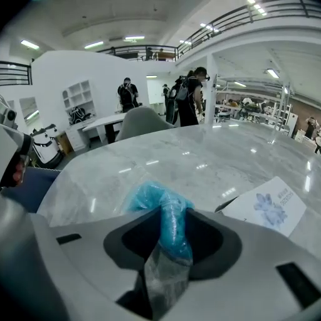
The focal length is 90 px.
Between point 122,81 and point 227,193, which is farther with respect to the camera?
point 122,81

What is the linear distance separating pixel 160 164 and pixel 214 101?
10.686 ft

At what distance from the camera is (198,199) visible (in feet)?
0.395

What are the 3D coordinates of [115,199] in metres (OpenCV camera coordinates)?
(-0.073, 0.062, 0.142)

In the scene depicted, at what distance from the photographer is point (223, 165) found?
171 millimetres

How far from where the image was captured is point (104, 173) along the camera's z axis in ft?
0.664

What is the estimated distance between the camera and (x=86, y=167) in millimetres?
241

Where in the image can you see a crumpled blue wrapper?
[158, 199]

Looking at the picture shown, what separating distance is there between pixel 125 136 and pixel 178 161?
650 millimetres

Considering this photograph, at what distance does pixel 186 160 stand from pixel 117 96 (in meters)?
3.329

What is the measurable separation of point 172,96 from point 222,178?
5.169 ft

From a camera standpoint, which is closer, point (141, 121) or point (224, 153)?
point (224, 153)

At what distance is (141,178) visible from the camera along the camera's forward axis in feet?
0.568

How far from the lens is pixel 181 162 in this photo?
19.9 cm

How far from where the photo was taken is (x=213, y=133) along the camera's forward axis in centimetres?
32.7

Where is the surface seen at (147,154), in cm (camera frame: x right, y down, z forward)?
(-3.3, -1.5, 24.6)

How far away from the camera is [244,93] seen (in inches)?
56.09

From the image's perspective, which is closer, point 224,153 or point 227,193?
point 227,193
